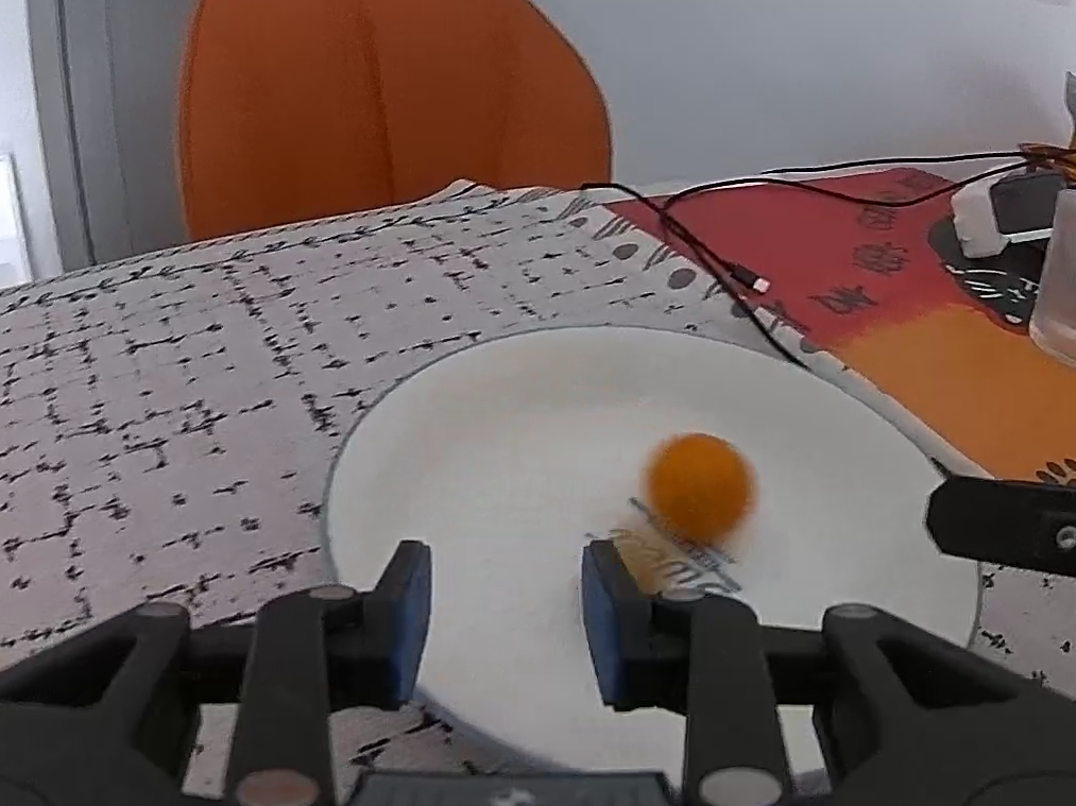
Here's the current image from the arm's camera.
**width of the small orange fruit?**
3.7 cm.

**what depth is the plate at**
28.4 cm.

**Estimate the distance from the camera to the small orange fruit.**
24.8 cm.

